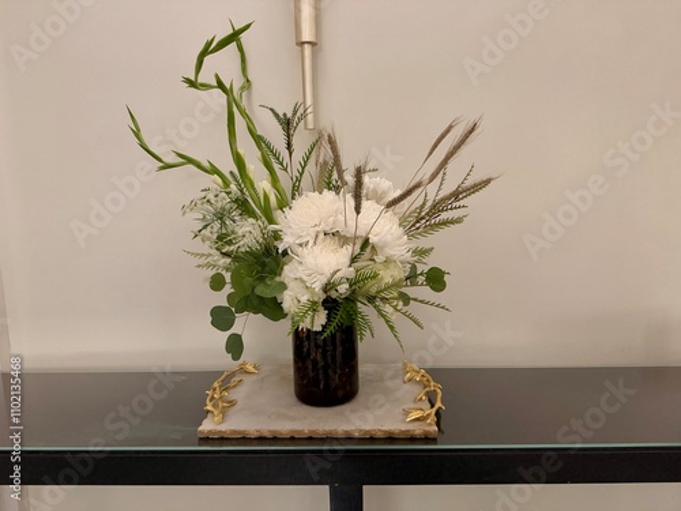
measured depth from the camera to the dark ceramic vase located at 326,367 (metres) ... 1.41
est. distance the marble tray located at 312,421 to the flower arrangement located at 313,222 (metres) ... 0.35
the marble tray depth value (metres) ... 1.38
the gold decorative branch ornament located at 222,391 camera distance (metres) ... 1.49
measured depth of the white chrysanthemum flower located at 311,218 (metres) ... 1.30
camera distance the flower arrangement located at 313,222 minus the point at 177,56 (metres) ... -0.34
